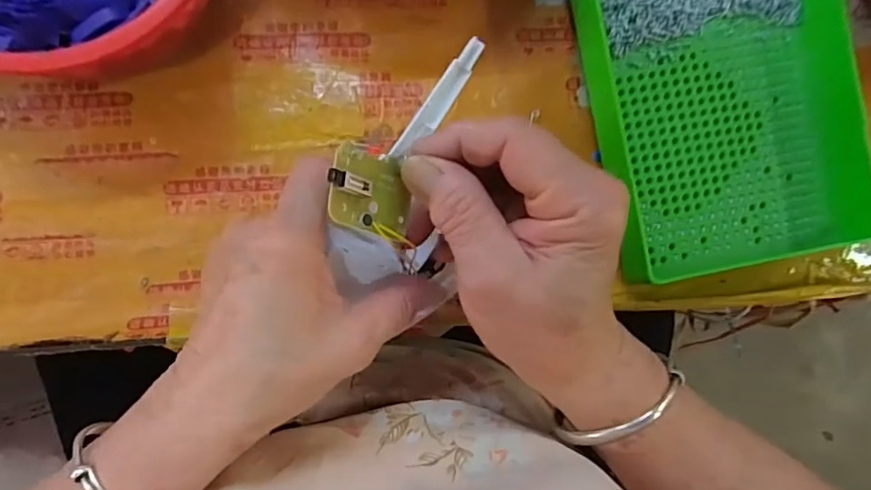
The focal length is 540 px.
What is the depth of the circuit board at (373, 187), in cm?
21.6
